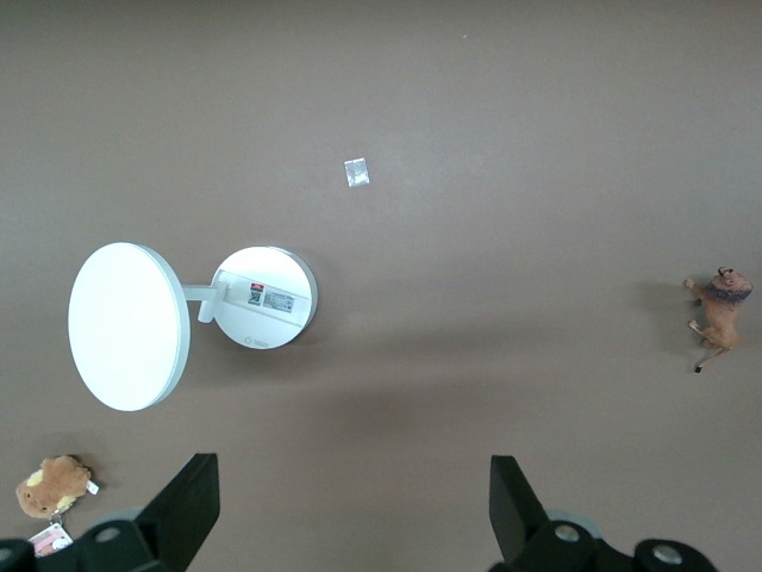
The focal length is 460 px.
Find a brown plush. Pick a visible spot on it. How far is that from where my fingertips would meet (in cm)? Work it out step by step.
Where the fingertips would meet: pixel (355, 465), depth ~ 16.4 cm
Brown plush: pixel (51, 487), depth ~ 56.4 cm
Ahead = object depth - fingertip depth = 56.4 - 16.4 = 40.0 cm
Right of the fingertips ~ -40.0 cm
Down from the fingertips ~ 18.0 cm
Total distance = sqrt(ahead**2 + right**2 + down**2) = sqrt(40.0**2 + (-40.0)**2 + 18.0**2) = 59.4 cm
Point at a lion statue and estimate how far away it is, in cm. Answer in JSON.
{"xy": [720, 317], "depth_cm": 49.6}
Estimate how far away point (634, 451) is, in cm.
55.8
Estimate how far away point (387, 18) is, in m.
0.519
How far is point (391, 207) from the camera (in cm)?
54.0
